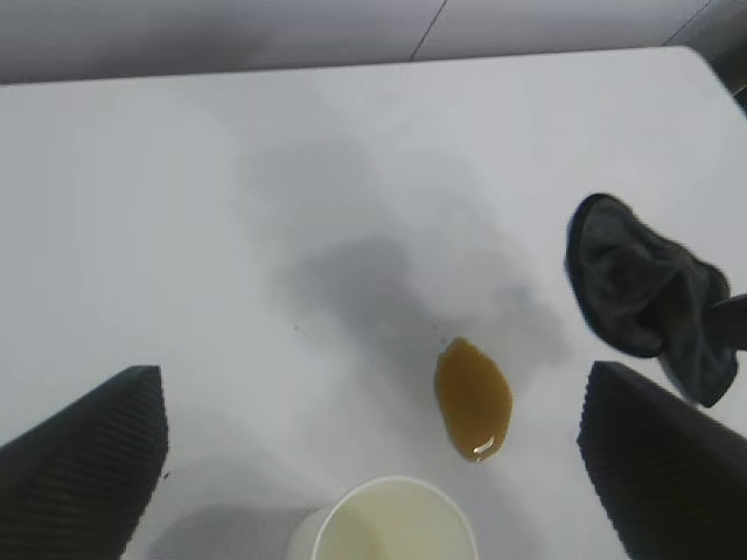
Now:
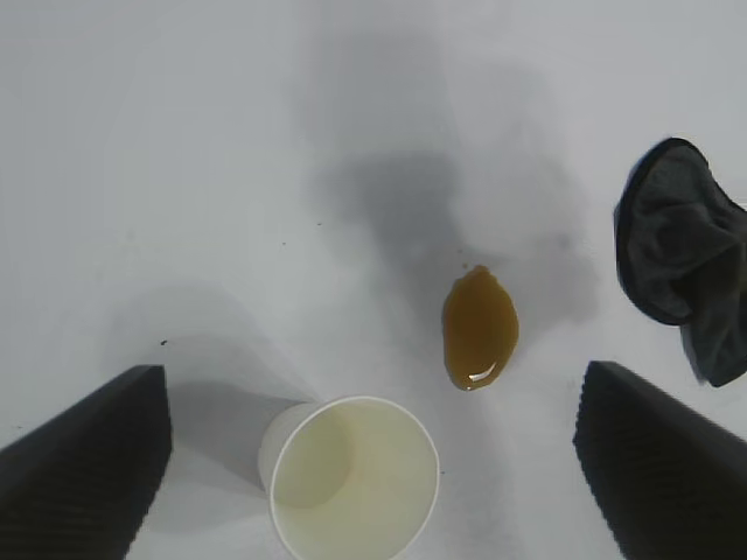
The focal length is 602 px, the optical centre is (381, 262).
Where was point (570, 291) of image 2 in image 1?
[546, 345]
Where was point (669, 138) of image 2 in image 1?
[591, 195]
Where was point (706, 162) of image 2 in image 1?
[629, 209]
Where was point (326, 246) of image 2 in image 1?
[308, 347]
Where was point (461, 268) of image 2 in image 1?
[440, 343]
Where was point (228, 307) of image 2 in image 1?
[224, 426]
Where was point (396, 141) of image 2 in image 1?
[352, 240]
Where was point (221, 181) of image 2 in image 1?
[196, 305]
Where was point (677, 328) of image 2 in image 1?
[655, 359]
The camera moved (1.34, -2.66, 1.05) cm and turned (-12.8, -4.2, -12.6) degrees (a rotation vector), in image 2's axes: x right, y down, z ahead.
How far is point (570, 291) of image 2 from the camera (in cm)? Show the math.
In image 1: (546, 345)
Lens distortion: small
Without the rotation = (546, 345) rotated by (12.8, 4.2, 12.6) degrees = (584, 250)
Shift in y = 250 - 291 = -41 px
Pixels from centre = 250 - 262 = -12 px
Depth = (focal length × move down - pixels from centre × move ahead) / shift = (602 × (-2.66) - (-12) × 1.05) / (-41) = (-1601.32 - (-12.6)) / (-41) = -1588.72 / (-41) = 38.7 cm
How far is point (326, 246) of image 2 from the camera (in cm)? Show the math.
In image 1: (308, 347)
Lens distortion: small
Without the rotation = (308, 347) rotated by (12.8, 4.2, 12.6) degrees = (351, 200)
Shift in y = 200 - 246 = -46 px
Pixels from centre = 200 - 262 = -62 px
Depth = (focal length × move down - pixels from centre × move ahead) / shift = (602 × (-2.66) - (-62) × 1.05) / (-46) = (-1601.32 - (-65.1)) / (-46) = -1536.22 / (-46) = 33.4 cm
